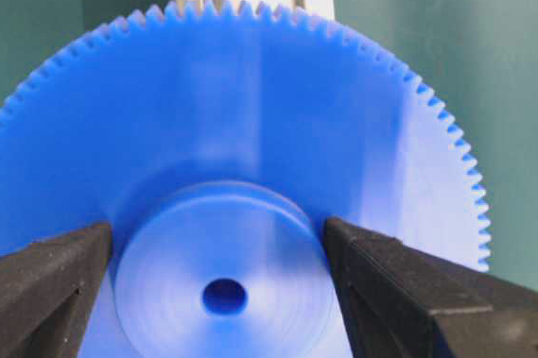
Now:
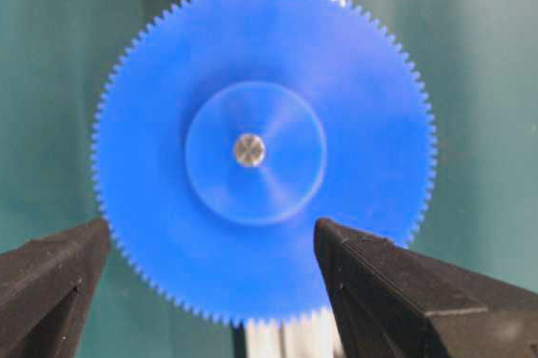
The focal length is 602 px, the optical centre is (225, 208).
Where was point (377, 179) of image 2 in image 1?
hidden
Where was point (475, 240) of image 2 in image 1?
hidden
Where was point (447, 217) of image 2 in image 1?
hidden
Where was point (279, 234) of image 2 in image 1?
hidden
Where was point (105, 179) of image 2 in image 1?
hidden
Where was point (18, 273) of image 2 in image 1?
on the gripper
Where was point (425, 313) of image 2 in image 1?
on the gripper
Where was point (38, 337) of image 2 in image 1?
on the gripper
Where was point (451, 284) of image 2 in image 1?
on the gripper
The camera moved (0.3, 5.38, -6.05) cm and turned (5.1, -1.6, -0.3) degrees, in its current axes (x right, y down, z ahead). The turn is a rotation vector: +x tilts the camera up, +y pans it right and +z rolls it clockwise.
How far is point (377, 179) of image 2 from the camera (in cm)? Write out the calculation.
Same point in image 1: hidden, so can't triangulate
Estimated depth ≈ 26.4 cm
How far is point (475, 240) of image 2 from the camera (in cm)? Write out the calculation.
Same point in image 1: hidden, so can't triangulate
Estimated depth ≈ 30.3 cm
